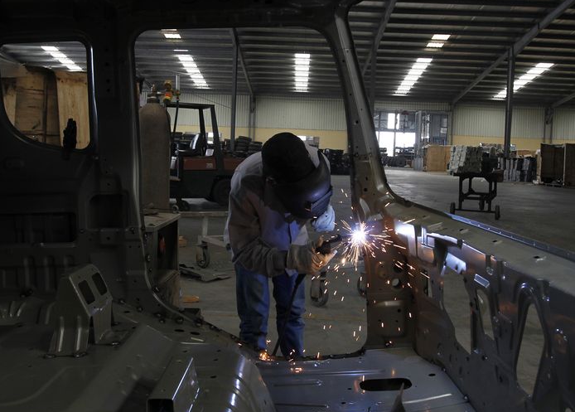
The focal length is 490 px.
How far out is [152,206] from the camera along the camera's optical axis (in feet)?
10.6

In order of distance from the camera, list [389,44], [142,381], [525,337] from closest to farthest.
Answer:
[142,381], [525,337], [389,44]

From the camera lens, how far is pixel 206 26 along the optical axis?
7.54 ft

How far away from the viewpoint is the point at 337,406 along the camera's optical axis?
1937 mm

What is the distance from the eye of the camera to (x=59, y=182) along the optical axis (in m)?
2.28

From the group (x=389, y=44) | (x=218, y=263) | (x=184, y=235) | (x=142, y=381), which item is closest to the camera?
(x=142, y=381)

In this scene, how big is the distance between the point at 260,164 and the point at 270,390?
3.82 feet

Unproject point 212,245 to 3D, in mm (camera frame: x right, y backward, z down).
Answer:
(-1078, -7043, 570)

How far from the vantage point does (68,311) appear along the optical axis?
1462 mm

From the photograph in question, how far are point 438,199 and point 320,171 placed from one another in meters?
10.3

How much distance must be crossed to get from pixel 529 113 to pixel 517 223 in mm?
22156

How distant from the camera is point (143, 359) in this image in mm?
1449

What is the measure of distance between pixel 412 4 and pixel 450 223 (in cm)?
1445

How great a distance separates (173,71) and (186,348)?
66.2ft

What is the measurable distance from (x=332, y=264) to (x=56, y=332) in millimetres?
4414

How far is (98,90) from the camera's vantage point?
2.25 metres

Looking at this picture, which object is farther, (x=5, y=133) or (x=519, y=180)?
(x=519, y=180)

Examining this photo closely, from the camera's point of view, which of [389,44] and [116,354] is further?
[389,44]

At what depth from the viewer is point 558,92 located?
2454cm

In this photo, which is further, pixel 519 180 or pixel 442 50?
pixel 519 180

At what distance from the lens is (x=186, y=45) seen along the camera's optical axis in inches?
649

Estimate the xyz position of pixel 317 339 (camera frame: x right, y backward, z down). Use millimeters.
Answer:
(226, -3650, 994)

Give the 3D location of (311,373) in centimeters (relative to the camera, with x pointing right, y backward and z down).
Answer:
(11, -219, 75)
